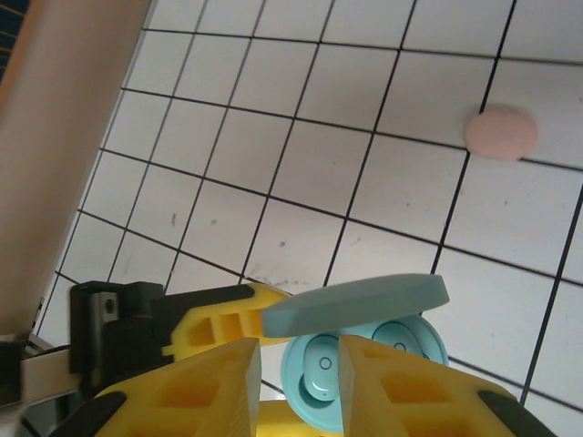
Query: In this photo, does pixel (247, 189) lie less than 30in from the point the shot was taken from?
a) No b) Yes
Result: b)
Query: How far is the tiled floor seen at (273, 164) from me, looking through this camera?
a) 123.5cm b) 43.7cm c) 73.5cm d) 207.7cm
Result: b)
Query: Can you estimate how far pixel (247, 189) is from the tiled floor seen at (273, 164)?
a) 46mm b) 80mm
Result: a)
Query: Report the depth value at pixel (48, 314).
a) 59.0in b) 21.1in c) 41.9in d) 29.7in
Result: b)
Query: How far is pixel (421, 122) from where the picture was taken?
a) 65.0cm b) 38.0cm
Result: b)
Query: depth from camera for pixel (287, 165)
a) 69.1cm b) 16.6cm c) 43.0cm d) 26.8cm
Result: c)
